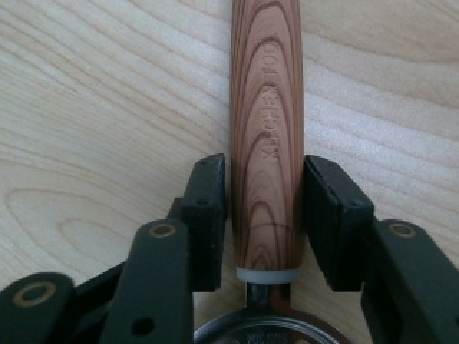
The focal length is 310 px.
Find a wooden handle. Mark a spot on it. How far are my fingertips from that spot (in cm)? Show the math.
Where the fingertips would meet: at (270, 190), depth: about 11.2 cm
Wooden handle: at (266, 106), depth: about 9.2 cm
Ahead = object depth - fingertip depth = 9.2 - 11.2 = -2.0 cm
Right of the fingertips: about -0.3 cm
Down from the fingertips: about -2.6 cm
Straight-line distance = sqrt(ahead^2 + right^2 + down^2) = sqrt((-2.0)^2 + (-0.3)^2 + (-2.6)^2) = 3.3 cm
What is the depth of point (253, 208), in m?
0.084
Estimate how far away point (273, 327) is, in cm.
8.0
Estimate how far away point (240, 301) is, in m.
0.112
